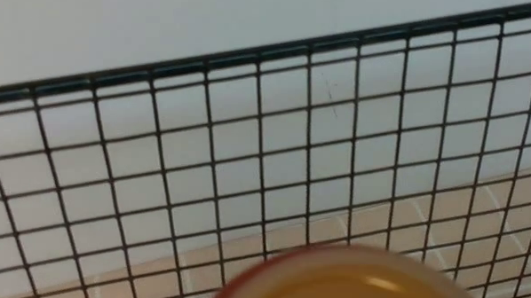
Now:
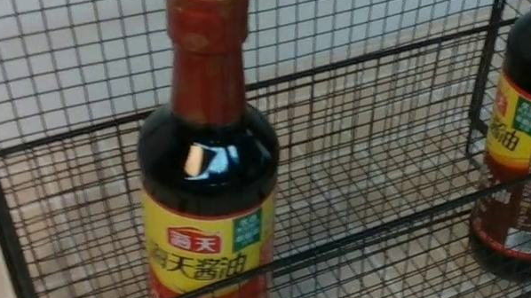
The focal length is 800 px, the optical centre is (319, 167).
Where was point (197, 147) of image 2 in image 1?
out of view
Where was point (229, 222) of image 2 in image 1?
out of view
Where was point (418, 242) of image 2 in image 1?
out of view
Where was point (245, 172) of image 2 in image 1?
out of view
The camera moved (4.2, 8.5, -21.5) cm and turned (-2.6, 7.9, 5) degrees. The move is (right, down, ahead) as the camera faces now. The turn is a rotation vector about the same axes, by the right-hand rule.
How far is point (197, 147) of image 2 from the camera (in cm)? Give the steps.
Same point in image 1: out of view, so can't triangulate
Estimated depth ≈ 34.5 cm
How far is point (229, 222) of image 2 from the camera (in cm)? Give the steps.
Same point in image 1: out of view, so can't triangulate
Estimated depth ≈ 36.2 cm
